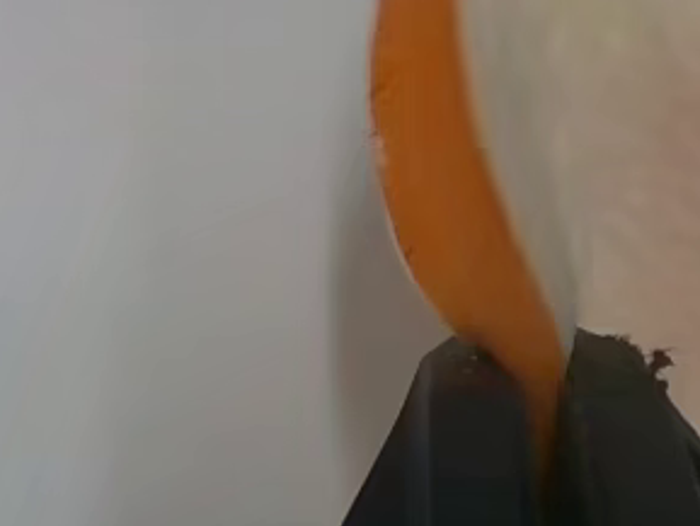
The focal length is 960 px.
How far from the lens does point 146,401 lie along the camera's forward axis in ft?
0.454

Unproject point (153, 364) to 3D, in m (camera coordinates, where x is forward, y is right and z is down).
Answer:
(0.141, -0.028, 0.015)

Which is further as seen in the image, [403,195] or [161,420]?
[161,420]

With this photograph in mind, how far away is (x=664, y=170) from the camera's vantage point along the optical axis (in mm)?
119

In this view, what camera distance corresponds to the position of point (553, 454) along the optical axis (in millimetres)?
75

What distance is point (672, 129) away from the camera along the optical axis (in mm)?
121

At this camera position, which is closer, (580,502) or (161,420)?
(580,502)

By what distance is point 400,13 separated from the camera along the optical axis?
0.288ft

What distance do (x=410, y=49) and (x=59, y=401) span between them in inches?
3.23

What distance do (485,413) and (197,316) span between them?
0.253ft

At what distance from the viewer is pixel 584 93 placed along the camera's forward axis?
0.383ft

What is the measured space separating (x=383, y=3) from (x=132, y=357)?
7.2 cm

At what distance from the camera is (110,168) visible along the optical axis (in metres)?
0.159

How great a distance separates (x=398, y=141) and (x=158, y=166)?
81mm

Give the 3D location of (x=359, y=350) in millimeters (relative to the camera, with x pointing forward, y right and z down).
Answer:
(134, 2, 12)

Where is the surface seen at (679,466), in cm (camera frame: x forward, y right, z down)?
(6.8, 2.4, 1.5)

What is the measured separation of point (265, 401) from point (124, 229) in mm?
38

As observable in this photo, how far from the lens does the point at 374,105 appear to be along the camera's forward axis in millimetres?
86

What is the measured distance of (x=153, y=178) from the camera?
0.156 m

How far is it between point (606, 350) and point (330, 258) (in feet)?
0.222

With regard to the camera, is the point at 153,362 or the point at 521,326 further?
the point at 153,362
